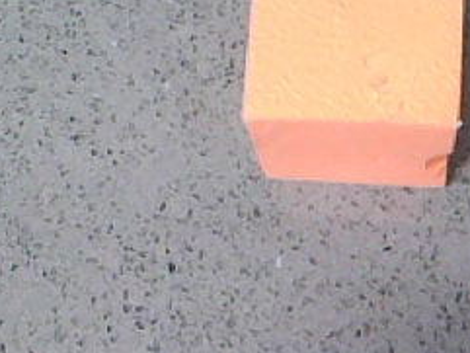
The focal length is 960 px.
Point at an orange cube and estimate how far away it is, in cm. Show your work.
Location: (359, 6)
Endpoints: (248, 48), (461, 59)
Span in pixels = sqrt((461 - 248)^2 + (59 - 48)^2) = 213 px
Real span: about 5.9 cm
Distance from the camera = focal length * real span / span in pixels = 960 * 5.9 / 213 = 26.6 cm
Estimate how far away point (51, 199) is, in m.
0.325
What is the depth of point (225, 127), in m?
0.328
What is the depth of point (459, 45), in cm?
26.6
